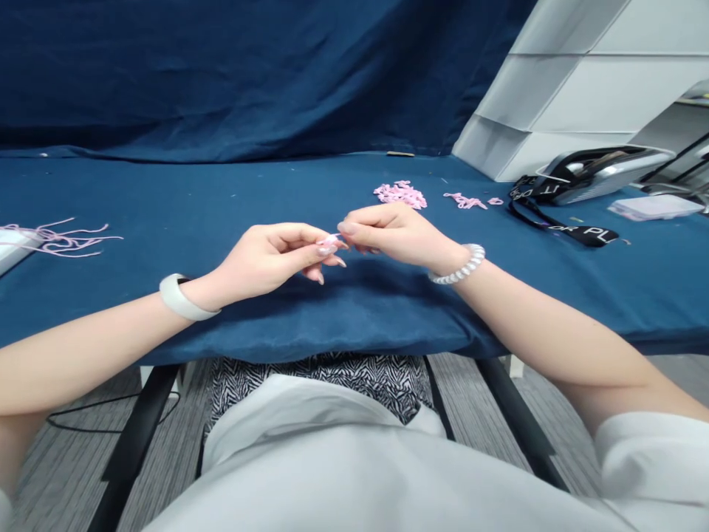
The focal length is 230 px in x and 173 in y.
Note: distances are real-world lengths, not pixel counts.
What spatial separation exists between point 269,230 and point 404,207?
115 millimetres

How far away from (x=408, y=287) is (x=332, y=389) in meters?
0.220

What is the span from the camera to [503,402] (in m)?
0.348

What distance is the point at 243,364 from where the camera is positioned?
385mm

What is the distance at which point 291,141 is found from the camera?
0.551 meters

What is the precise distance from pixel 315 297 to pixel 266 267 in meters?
0.101

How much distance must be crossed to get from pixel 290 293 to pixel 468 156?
71.1 cm

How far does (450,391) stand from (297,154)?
116.2 centimetres

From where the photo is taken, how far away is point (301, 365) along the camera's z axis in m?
0.407

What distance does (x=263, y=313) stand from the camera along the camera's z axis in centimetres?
24.0

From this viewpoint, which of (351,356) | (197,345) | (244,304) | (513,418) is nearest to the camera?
(197,345)

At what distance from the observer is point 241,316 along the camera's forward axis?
234mm

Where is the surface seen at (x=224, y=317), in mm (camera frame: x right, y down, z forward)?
(-138, 74, 230)

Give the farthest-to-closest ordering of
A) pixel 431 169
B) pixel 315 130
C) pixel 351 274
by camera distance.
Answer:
pixel 431 169 → pixel 315 130 → pixel 351 274

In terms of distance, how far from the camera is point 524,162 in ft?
1.810

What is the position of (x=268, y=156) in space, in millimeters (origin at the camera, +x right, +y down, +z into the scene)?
(-223, -375, 571)

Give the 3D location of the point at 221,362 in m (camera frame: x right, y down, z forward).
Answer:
(-0.243, 0.237, 0.396)

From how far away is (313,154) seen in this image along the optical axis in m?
0.636

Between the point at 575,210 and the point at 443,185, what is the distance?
0.830 ft

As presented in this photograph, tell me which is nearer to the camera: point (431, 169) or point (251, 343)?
point (251, 343)

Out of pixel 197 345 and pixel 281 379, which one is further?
pixel 281 379

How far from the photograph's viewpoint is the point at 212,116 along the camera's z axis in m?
0.494

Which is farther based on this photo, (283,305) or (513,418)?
(513,418)
